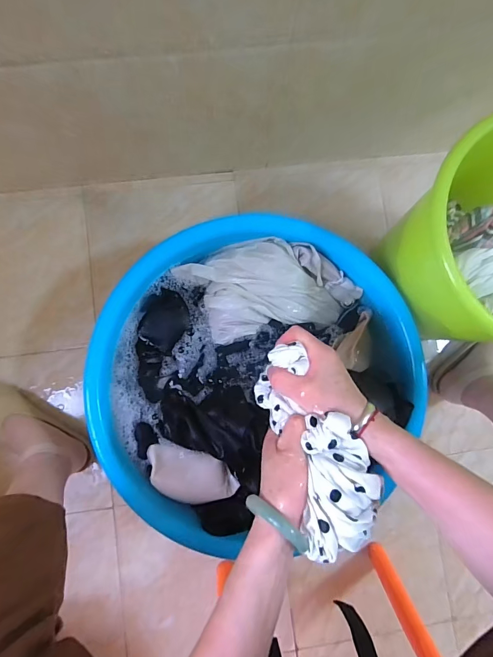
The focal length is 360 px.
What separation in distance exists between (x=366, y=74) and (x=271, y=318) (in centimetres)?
38.6

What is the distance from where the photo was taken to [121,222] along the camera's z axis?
0.716 m

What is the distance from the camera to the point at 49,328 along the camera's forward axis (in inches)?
27.03

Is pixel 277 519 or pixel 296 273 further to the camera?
pixel 296 273

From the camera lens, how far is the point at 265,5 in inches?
16.26

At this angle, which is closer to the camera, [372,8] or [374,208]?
[372,8]

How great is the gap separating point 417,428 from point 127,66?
2.091ft

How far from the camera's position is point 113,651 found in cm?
64.8

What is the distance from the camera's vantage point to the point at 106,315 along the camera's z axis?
0.534m

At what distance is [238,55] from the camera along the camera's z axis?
18.38 inches

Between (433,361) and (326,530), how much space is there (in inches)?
20.96

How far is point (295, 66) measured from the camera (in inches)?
19.35

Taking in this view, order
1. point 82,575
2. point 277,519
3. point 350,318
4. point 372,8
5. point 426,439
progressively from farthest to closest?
point 426,439 > point 82,575 > point 350,318 > point 372,8 > point 277,519

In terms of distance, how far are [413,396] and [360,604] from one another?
484 mm

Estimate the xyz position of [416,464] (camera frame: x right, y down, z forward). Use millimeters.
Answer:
(150, 121, 323)

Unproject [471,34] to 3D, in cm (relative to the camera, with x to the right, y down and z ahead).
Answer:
(29.9, -39.1, 48.4)

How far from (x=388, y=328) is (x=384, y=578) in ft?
1.448

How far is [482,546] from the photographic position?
0.295 metres

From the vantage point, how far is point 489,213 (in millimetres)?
552

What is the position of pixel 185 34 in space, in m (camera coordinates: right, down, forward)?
(-0.073, -0.350, 0.434)

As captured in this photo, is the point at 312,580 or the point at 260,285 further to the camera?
the point at 312,580

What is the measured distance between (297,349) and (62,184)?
0.613 m

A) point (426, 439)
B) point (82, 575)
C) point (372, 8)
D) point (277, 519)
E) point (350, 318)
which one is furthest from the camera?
point (426, 439)
